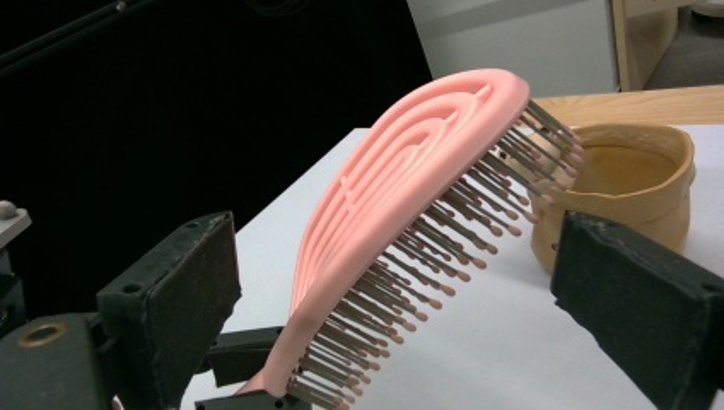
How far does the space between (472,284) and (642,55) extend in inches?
59.32

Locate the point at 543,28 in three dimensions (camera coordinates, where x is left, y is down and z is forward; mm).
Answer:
(-629, -606, 1269)

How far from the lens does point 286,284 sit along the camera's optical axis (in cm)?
37.4

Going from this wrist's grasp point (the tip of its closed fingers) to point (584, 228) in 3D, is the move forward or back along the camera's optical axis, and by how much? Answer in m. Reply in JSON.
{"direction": "back", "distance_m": 0.034}

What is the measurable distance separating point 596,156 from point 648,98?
214mm

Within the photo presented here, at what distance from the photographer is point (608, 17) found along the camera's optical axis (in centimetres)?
114.2

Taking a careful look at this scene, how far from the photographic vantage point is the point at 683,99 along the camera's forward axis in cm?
34.7

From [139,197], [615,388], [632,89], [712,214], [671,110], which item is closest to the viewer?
[615,388]

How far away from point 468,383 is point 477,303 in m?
0.057

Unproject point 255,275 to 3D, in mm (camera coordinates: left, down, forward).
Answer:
(117, 79, 411)

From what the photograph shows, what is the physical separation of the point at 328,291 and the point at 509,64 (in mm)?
1562

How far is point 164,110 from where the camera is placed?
1.097 m

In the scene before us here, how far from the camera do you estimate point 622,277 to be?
0.228 ft

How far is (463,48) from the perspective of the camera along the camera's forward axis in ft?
4.960

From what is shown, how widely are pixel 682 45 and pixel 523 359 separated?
1879mm

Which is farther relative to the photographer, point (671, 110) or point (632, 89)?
point (632, 89)

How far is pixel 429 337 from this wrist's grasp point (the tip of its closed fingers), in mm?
169

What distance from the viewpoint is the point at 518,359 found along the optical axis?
215 mm

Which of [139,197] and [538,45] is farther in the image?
[538,45]

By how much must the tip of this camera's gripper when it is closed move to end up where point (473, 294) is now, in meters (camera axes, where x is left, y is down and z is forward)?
(-0.071, 0.058, 0.152)

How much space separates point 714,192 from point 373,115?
4.941 ft

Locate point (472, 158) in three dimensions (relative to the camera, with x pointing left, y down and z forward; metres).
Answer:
(-0.025, -0.010, 0.083)

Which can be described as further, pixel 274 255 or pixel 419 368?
pixel 274 255

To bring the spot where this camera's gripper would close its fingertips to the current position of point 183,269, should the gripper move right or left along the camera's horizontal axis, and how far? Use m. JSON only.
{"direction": "left", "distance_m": 0.042}

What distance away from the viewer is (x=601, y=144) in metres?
0.227

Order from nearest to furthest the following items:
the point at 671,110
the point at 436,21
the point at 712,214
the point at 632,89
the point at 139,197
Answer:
the point at 712,214
the point at 671,110
the point at 139,197
the point at 632,89
the point at 436,21

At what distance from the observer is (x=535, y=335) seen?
222 millimetres
